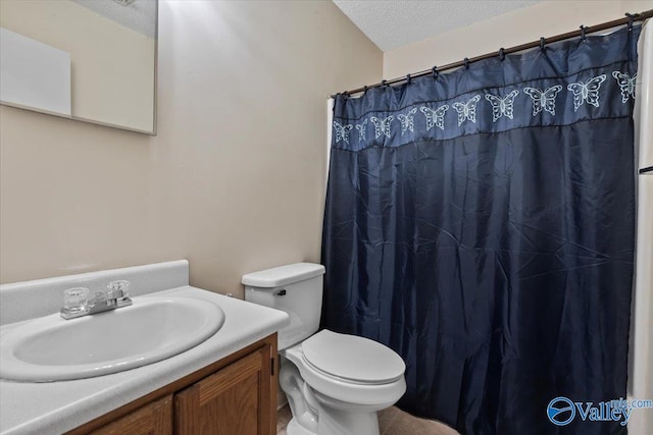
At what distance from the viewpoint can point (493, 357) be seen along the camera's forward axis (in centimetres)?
138

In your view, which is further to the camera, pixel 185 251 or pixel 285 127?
pixel 285 127

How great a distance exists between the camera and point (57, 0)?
2.69 feet

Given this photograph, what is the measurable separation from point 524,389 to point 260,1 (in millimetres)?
2173

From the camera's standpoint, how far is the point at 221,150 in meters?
1.26

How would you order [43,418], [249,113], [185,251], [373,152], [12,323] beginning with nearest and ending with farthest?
[43,418] < [12,323] < [185,251] < [249,113] < [373,152]

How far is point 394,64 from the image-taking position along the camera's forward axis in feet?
7.94

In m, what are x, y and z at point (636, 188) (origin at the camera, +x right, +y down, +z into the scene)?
(1.17, -0.11, 1.10)

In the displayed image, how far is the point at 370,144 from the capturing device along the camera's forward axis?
1.72m

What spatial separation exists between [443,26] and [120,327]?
255 cm

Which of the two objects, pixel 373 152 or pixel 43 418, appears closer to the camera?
pixel 43 418

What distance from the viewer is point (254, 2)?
138 centimetres

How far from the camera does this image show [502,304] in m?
1.35

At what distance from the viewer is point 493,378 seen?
1.38 meters

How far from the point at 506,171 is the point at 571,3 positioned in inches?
52.6

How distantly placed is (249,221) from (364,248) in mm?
707

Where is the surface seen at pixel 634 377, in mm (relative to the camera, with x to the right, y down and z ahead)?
(1156, 602, 1092)

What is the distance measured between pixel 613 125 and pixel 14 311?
6.64ft

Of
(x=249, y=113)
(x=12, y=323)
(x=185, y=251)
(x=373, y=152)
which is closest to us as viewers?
(x=12, y=323)

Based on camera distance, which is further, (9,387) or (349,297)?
(349,297)

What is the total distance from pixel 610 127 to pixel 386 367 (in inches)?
50.9

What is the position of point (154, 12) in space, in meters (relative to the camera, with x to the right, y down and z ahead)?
(-0.60, -0.72, 1.01)

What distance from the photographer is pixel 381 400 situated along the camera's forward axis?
111cm
